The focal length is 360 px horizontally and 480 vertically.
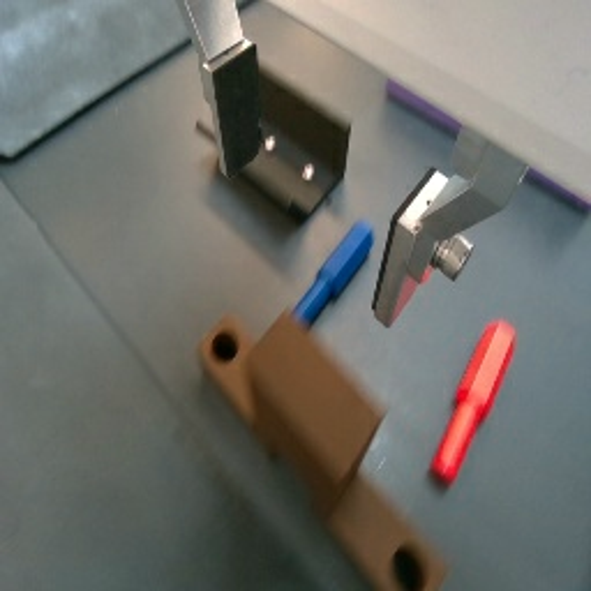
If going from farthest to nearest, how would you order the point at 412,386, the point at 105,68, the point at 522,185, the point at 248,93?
1. the point at 105,68
2. the point at 522,185
3. the point at 412,386
4. the point at 248,93

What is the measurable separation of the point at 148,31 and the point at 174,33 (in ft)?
0.103

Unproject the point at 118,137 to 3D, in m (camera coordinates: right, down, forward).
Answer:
(-0.185, -0.129, 0.390)

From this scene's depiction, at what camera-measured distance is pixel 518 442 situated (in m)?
0.253

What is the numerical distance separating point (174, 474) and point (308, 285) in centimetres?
15.4

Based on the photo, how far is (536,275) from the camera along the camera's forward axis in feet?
1.030

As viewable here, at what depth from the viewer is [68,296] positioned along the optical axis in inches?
10.82

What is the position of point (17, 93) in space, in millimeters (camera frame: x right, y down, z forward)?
(-282, -157, 371)

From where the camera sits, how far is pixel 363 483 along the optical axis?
0.212 metres

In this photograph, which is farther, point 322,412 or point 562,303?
point 562,303

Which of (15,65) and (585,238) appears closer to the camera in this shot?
(585,238)

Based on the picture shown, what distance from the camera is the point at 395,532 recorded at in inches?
7.89

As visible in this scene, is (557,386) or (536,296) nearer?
(557,386)

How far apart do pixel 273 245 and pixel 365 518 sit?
0.187 meters

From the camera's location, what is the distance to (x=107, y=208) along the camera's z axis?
0.345m

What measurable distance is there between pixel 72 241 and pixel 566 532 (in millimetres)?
417

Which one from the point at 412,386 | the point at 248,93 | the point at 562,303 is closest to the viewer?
the point at 248,93

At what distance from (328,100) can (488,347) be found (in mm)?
273

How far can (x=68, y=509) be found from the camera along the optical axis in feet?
0.548

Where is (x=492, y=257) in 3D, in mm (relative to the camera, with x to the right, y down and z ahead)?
(184, -26, 323)

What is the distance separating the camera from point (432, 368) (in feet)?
0.907

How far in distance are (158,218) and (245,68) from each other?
0.733 feet

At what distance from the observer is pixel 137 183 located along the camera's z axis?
1.179ft
